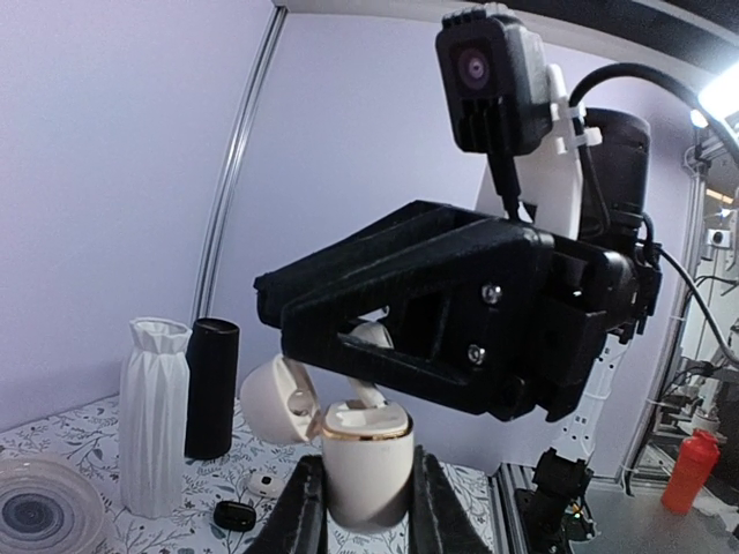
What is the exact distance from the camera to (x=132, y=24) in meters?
0.472

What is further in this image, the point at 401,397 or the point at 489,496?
the point at 401,397

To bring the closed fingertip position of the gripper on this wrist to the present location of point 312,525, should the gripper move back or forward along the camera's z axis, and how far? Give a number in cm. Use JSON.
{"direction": "back", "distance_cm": 2.6}

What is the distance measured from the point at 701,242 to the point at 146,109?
111.7 centimetres

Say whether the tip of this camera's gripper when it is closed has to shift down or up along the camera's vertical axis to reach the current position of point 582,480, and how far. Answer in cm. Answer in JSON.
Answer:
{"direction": "down", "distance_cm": 25.2}

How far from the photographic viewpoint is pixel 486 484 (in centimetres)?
63.9

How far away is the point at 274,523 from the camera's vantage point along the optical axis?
6.4 centimetres

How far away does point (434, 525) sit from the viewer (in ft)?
0.208

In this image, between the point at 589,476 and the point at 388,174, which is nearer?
the point at 589,476

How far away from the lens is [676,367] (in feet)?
2.098

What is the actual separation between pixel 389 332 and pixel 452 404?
35 mm

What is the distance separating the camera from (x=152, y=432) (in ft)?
1.178

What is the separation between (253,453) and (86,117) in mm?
599

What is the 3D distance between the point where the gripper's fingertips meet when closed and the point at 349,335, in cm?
4.0

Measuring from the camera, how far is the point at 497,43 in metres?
0.108

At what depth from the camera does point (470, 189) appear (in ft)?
2.459

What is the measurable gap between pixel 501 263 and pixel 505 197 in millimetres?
43

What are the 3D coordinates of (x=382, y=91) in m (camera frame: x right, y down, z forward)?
(0.036, -0.389, 0.791)

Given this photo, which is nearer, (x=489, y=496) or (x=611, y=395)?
(x=489, y=496)

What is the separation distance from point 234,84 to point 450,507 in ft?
3.036

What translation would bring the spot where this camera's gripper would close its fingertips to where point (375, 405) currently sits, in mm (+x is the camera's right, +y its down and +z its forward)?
(2, -18, 2)

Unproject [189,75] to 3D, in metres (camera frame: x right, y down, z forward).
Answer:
(-0.342, -0.383, 0.650)

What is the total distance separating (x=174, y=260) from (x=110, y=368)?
262mm

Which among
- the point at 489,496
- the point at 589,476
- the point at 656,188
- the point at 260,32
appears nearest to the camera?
the point at 589,476

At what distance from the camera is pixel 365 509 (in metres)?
0.077

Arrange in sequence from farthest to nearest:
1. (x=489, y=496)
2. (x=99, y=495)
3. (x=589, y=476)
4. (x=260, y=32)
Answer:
(x=260, y=32)
(x=489, y=496)
(x=589, y=476)
(x=99, y=495)

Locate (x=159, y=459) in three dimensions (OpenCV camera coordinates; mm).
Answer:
(-230, 209, 365)
